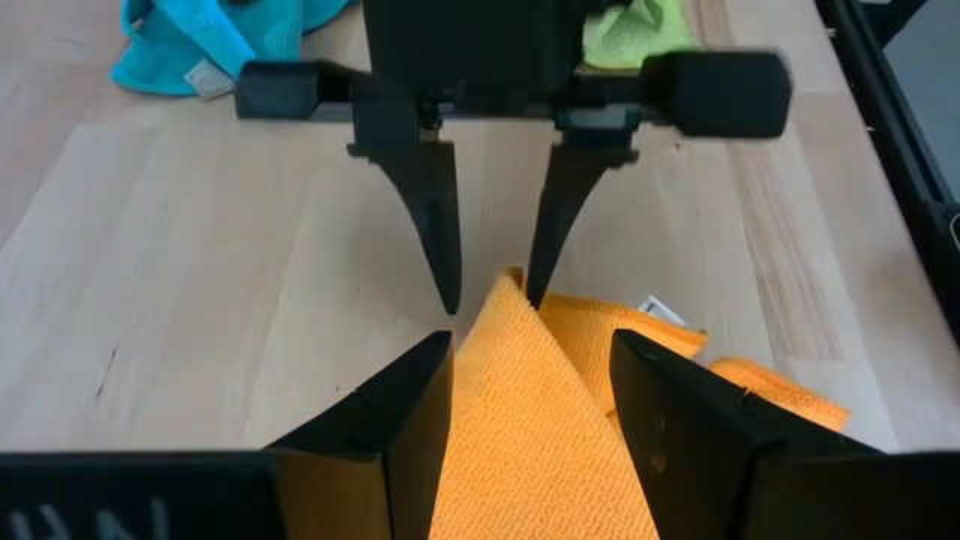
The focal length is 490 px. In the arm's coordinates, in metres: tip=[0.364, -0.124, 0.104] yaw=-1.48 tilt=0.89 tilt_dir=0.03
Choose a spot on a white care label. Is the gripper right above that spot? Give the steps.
White care label: pixel (207, 80)
Where the gripper would land: (500, 433)
Gap right in the picture ≈ -0.170 m
Gap up in the picture ≈ 0.209 m
Picture right, in the arm's axes = (cos(yaw), sin(yaw)) = (cos(-1.48), sin(-1.48)) = (0.091, -0.996)
Picture up, in the arm's axes = (-sin(yaw), cos(yaw)) = (0.996, 0.091)
Move = gap right · picture right + gap up · picture up = -0.170 · (0.091, -0.996) + 0.209 · (0.996, 0.091) = (0.193, 0.188) m
New position = tip + move = (0.364, -0.124) + (0.193, 0.188) = (0.557, 0.064) m
Length of the move = √(0.193² + 0.188²) = 0.269 m
Lined up (within 0.02 m)? 0.269 ≥ 0.02, so no
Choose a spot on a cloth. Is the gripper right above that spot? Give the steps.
Cloth: pixel (537, 479)
Where the gripper would land: (500, 433)
Gap right in the picture ≈ 0.013 m
Gap up in the picture ≈ -0.014 m
Picture right, in the arm's axes = (cos(yaw), sin(yaw)) = (cos(-1.48), sin(-1.48)) = (0.091, -0.996)
Picture up, in the arm's axes = (-sin(yaw), cos(yaw)) = (0.996, 0.091)
Move = gap right · picture right + gap up · picture up = 0.013 · (0.091, -0.996) + (-0.014) · (0.996, 0.091) = (-0.013, -0.014) m
New position = tip + move = (0.364, -0.124) + (-0.013, -0.014) = (0.351, -0.138) m
Length of the move = √((-0.013)² + (-0.014)²) = 0.019 m
Lined up (within 0.02 m)? 0.019 < 0.02, so yes
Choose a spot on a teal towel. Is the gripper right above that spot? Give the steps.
Teal towel: pixel (195, 36)
Where the gripper would land: (500, 433)
Gap right in the picture ≈ -0.171 m
Gap up in the picture ≈ 0.218 m
Picture right, in the arm's axes = (cos(yaw), sin(yaw)) = (cos(-1.48), sin(-1.48)) = (0.091, -0.996)
Picture up, in the arm's axes = (-sin(yaw), cos(yaw)) = (0.996, 0.091)
Move = gap right · picture right + gap up · picture up = -0.171 · (0.091, -0.996) + 0.218 · (0.996, 0.091) = (0.202, 0.190) m
New position = tip + move = (0.364, -0.124) + (0.202, 0.190) = (0.566, 0.066) m
Length of the move = √(0.202² + 0.190²) = 0.277 m
Lined up (within 0.02 m)? 0.277 ≥ 0.02, so no
